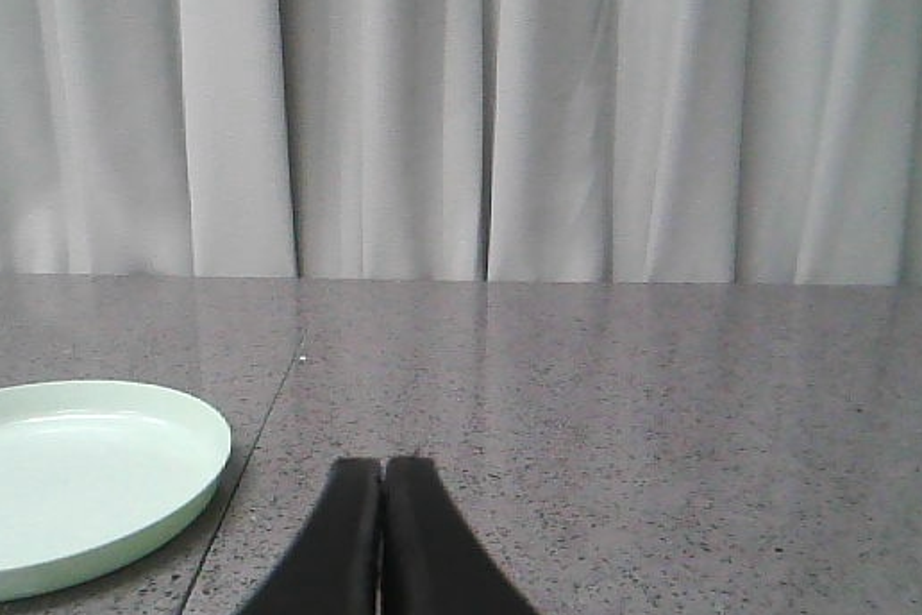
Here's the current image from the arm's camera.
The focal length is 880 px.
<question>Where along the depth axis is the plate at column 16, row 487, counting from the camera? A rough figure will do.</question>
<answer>427 mm</answer>
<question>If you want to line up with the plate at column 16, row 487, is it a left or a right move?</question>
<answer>Left</answer>
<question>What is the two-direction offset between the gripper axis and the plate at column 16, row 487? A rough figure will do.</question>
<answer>Left 174 mm, down 167 mm</answer>
